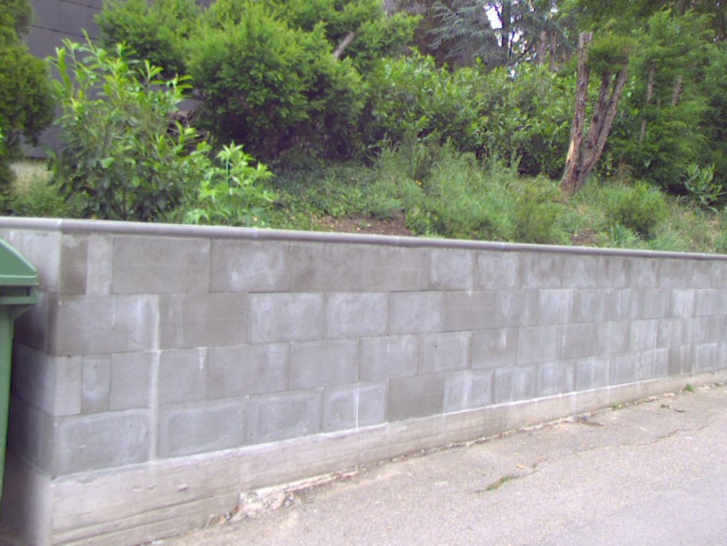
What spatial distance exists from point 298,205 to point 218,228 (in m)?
2.84

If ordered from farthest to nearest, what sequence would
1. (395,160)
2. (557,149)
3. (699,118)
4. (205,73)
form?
(699,118)
(557,149)
(395,160)
(205,73)

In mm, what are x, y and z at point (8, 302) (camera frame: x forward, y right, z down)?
(3101, -1426, 112)

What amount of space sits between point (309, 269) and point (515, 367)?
1965mm

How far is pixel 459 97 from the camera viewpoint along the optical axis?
1039 cm

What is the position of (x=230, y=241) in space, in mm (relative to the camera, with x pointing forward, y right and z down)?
(3796, -650, -149)

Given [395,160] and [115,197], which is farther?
[395,160]

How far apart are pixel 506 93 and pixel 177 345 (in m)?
8.71

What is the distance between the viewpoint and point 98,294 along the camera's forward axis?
11.1ft

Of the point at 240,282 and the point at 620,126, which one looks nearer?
the point at 240,282

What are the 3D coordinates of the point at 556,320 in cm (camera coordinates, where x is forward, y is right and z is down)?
(574, 140, 33)

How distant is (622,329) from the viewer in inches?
250

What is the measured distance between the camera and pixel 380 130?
9.57m

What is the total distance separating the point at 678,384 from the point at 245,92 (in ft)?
14.7

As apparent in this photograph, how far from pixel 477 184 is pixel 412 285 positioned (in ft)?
13.7

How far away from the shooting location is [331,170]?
767 cm

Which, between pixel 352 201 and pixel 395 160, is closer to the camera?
pixel 352 201

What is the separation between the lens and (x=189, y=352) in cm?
369

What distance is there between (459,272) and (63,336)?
2.55m

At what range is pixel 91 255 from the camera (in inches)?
131

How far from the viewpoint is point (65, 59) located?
192 inches

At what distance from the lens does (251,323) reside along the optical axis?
13.0 ft

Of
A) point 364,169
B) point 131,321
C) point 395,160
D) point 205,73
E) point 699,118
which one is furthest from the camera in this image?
point 699,118
